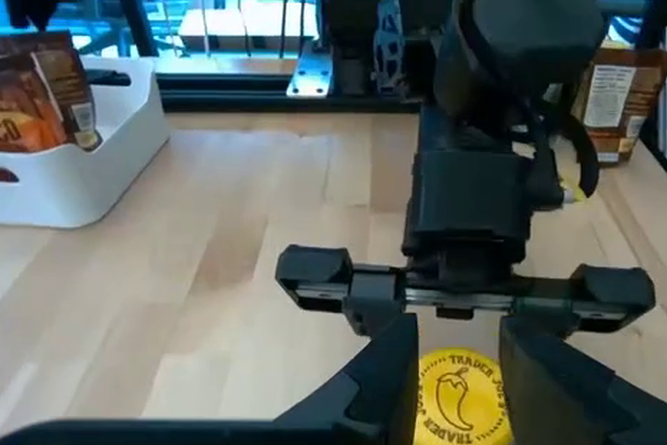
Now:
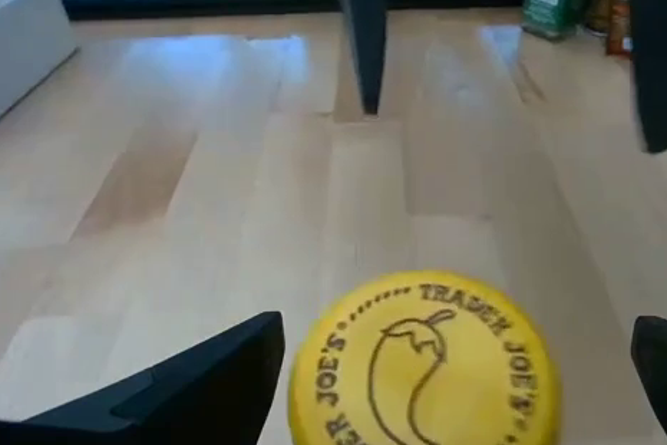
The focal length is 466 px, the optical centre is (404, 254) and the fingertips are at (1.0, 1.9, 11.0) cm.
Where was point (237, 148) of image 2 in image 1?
[298, 231]
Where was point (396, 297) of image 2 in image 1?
[440, 363]
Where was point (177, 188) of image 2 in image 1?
[257, 262]
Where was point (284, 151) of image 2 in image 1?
[334, 235]
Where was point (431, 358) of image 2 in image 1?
[462, 390]
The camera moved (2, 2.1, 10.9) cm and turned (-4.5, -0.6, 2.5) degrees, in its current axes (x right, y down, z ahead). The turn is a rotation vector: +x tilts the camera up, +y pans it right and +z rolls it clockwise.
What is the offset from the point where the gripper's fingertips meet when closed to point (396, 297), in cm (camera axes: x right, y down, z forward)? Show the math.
Match in image 1: (440, 363)
Lens distortion: small
Corrected for the turn = (440, 363) rotated by (4.5, 0.6, -2.5) degrees = (448, 323)
Parallax in x = 448 − 396 = 52 px
Pixels from centre = 448 − 404 = 44 px
Depth = (focal length × move right − pixels from centre × move ahead) / parallax = (466 × 2 − 44 × 10.9) / 52 = (932 − 479.6) / 52 = 452.4 / 52 = 8.7 cm
Right of the camera = (x − centre x) × depth / focal length = (396 − 404) × 8.7 / 466 = -0.1 cm
Down from the camera = (y − centre y) × depth / focal length = (297 − 254) × 8.7 / 466 = 0.8 cm
Offset = (right, down, depth) − fingertips = (-0.1, 0.8, 8.7) − (1.0, 1.9, 11.0) = (-1.1, -1.1, -2.3) cm
Between the fingers? no
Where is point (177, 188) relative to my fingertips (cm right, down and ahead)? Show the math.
Match in image 1: (257, 262)
Lens distortion: small
Corrected for the turn = (257, 262) rotated by (4.5, 0.6, -2.5) degrees = (262, 232)
Parallax in x = 262 − 177 = 85 px
Pixels from centre = 262 − 404 = -142 px
Depth = (focal length × move right − pixels from centre × move ahead) / parallax = (466 × 2 − (-142) × 10.9) / 85 = (932 − (-1547.8)) / 85 = 2479.8 / 85 = 29.2 cm
Right of the camera = (x − centre x) × depth / focal length = (177 − 404) × 29.2 / 466 = -14.2 cm
Down from the camera = (y − centre y) × depth / focal length = (188 − 254) × 29.2 / 466 = -4.1 cm
Offset = (right, down, depth) − fingertips = (-14.2, -4.1, 29.2) − (1.0, 1.9, 11.0) = (-15.2, -6.0, 18.2) cm
Between the fingers? no
